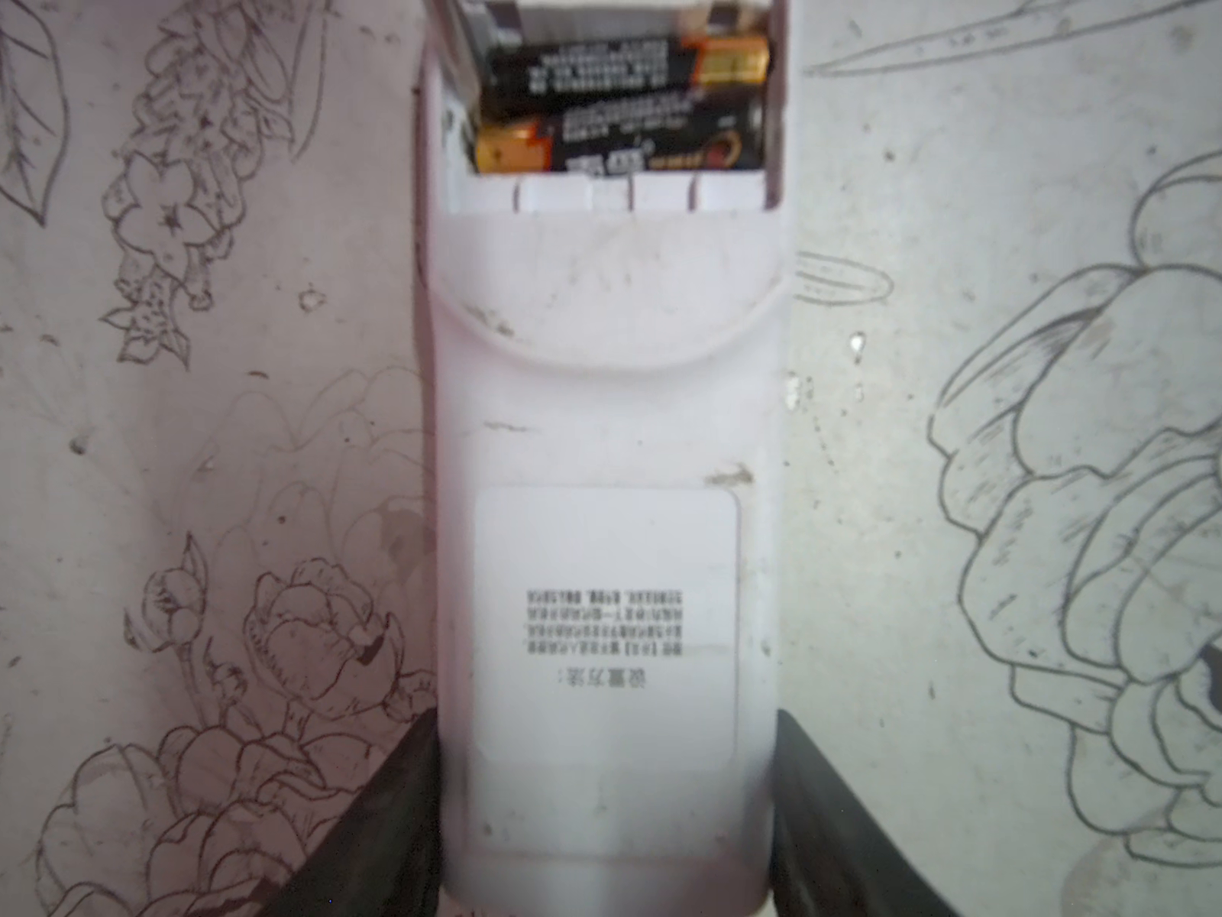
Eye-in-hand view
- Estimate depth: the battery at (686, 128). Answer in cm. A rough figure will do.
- 8 centimetres
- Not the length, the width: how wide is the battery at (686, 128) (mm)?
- 11 millimetres
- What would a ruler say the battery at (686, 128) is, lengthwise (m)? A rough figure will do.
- 0.04 metres
